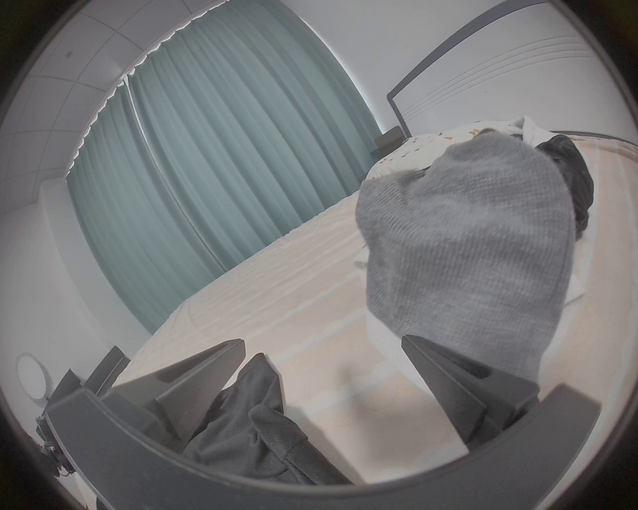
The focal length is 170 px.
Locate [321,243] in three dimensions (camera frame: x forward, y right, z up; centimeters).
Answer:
(49.2, 0.8, 3.4)

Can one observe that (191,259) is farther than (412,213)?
Yes

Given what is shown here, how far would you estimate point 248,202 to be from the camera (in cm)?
122.2

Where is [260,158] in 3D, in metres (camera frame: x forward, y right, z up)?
(1.140, -0.430, 0.713)

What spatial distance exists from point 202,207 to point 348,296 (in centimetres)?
140.9

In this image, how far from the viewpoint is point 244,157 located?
3.666ft

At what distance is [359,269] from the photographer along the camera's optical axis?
0.883 ft

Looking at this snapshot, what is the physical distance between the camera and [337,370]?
142 mm

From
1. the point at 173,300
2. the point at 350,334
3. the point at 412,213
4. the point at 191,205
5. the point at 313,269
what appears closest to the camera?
the point at 412,213

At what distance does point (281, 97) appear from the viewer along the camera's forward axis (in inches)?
39.80

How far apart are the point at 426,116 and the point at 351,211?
0.798 metres

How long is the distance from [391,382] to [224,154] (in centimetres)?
150.7

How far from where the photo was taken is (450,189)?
9.9cm

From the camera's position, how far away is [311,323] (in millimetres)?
221

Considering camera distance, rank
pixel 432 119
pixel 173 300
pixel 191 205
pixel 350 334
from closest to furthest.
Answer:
pixel 350 334, pixel 432 119, pixel 191 205, pixel 173 300

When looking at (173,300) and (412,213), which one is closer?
(412,213)

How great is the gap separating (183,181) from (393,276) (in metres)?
1.594

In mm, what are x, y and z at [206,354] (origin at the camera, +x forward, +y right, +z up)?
(64, -52, -46)

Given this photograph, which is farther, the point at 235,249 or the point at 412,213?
the point at 235,249

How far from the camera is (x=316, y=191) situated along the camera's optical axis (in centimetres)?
128.7

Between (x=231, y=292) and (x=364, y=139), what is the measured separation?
1.436 meters

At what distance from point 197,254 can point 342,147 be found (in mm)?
1489

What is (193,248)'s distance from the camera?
1262mm
